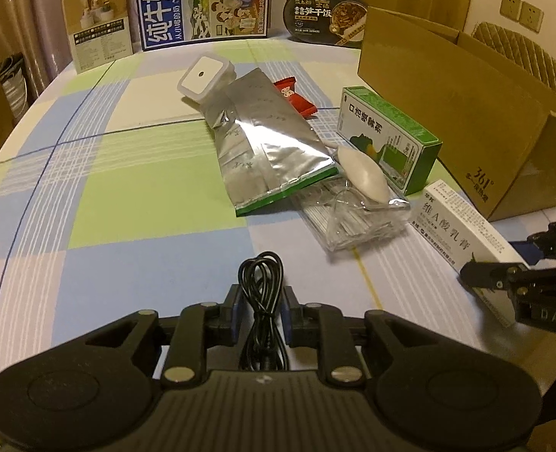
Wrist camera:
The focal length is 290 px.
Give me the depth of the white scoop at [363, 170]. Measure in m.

Approx. 0.196 m

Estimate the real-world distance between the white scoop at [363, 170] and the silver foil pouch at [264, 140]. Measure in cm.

Approx. 7.7 cm

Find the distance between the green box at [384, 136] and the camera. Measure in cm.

Approx. 23.7 cm

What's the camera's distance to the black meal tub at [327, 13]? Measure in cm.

Approx. 49.2 cm

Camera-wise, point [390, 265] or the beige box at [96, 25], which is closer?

Point [390, 265]

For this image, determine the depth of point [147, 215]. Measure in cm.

Approx. 20.9 cm

